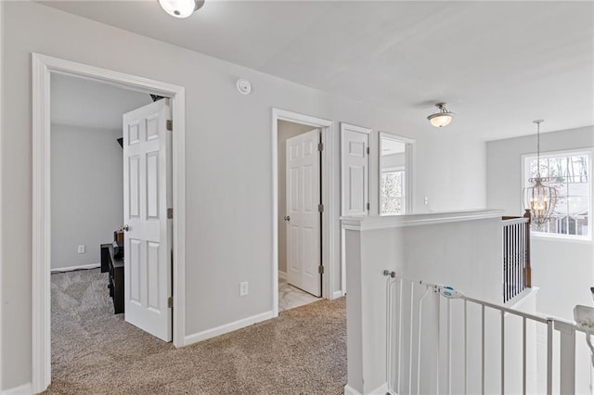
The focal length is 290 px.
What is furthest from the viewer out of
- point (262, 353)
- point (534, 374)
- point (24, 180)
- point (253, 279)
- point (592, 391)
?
point (534, 374)

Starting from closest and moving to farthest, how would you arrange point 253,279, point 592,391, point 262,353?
point 592,391 < point 262,353 < point 253,279

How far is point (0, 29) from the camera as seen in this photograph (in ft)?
5.53

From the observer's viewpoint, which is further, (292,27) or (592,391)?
(292,27)

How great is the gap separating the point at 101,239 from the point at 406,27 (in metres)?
5.81

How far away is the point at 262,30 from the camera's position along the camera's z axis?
6.89ft

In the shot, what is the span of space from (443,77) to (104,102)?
4207mm

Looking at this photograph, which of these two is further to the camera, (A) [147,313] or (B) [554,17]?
(A) [147,313]

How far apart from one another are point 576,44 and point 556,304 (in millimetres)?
4730

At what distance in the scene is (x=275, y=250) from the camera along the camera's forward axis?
2871 millimetres

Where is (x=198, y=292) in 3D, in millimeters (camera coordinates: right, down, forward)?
(-819, 788, 2395)

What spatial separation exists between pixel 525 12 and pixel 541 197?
4587 millimetres

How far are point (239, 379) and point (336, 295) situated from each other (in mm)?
1723

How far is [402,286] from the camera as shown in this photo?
1983mm

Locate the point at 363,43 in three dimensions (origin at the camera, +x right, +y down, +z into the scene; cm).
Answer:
(52, -121, 227)

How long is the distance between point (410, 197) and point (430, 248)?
2217 mm

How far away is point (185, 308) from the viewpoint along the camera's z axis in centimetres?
232

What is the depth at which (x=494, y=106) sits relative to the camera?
386cm

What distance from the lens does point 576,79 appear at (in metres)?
2.96

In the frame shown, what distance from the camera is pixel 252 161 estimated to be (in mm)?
2738

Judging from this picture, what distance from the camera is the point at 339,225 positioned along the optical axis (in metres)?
3.46

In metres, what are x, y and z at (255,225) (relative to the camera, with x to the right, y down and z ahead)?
(-0.39, 0.27, 2.76)

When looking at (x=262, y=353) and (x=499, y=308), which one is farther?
(x=262, y=353)
